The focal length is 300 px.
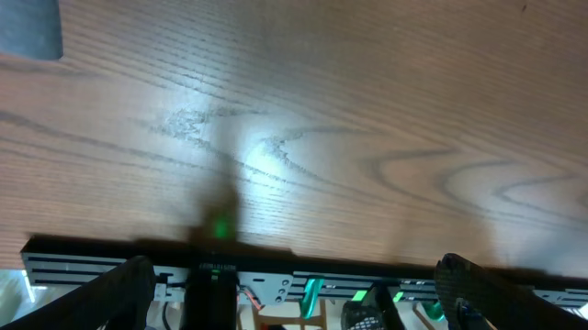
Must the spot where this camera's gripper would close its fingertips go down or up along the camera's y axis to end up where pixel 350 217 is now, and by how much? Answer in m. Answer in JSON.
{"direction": "down", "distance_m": 0.033}

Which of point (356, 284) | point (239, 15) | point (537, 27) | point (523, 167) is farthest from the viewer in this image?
point (356, 284)

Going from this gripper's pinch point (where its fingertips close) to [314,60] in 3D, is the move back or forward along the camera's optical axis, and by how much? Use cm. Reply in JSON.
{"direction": "forward", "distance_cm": 16.5}

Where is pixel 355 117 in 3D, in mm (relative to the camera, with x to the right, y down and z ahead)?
(59, -48, 299)

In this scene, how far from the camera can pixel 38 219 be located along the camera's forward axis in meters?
0.32

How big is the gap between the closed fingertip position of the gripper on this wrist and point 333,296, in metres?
0.38

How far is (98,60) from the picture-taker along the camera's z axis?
23.8 centimetres

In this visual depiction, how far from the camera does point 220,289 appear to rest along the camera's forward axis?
0.36 meters

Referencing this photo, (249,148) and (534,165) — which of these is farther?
(534,165)

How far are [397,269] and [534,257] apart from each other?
0.803ft

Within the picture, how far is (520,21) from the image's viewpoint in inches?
10.43

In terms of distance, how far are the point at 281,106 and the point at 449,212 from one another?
27.6 cm

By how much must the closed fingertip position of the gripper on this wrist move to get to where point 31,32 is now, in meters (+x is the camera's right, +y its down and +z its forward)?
(-0.135, -0.102, 0.057)

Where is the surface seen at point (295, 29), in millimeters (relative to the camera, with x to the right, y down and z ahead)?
(0, -112, 244)

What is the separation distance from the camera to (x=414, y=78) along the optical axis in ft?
0.93

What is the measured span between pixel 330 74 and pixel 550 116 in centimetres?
26.2

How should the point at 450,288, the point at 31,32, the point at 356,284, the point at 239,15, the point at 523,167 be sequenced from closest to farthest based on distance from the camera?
the point at 450,288, the point at 31,32, the point at 239,15, the point at 523,167, the point at 356,284

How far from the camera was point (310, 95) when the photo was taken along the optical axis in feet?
0.92

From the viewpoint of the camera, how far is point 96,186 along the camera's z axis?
0.998 feet

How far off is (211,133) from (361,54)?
156mm

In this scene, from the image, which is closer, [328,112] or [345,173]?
[328,112]

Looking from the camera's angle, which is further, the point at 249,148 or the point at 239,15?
the point at 249,148

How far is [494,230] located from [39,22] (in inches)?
21.14

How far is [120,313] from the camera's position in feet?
0.27

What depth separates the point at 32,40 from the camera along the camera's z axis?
155 millimetres

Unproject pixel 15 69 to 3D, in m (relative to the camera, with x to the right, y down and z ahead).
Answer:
(-0.221, -0.076, 0.234)

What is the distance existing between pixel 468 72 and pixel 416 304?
0.37 m
